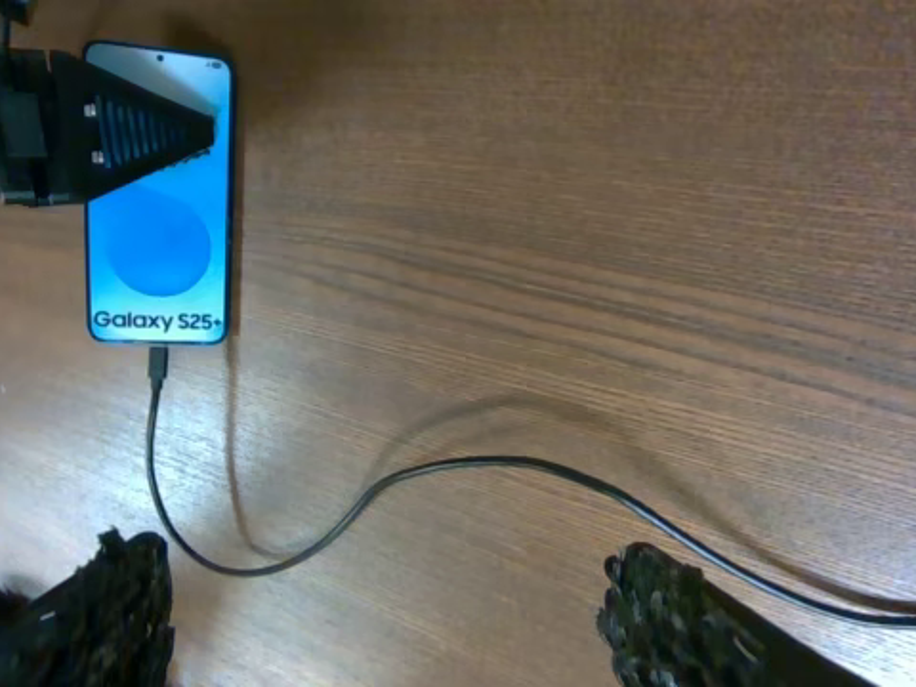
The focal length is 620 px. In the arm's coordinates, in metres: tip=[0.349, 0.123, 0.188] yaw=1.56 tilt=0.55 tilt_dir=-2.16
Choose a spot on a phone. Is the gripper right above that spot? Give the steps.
Phone: at (161, 220)
Going straight down, the gripper lands at: (610, 369)
Offset right in the picture: about -0.242 m
Offset up in the picture: about 0.067 m
Picture right, in the arm's axes = (cos(yaw), sin(yaw)) = (cos(1.56), sin(1.56)) = (0.011, 1.000)
Picture up, in the arm's axes = (-sin(yaw), cos(yaw)) = (-1.000, 0.011)
Move = offset right * picture right + offset up * picture up = -0.242 * (0.011, 1.000) + 0.067 * (-1.000, 0.011) = (-0.070, -0.241) m
Target = tip + move = (0.349, 0.123) + (-0.070, -0.241) = (0.279, -0.118) m
Length of the move = sqrt((-0.070)^2 + (-0.241)^2) = 0.251 m
Lined up (within 0.02 m)? 0.251 >= 0.02, so no
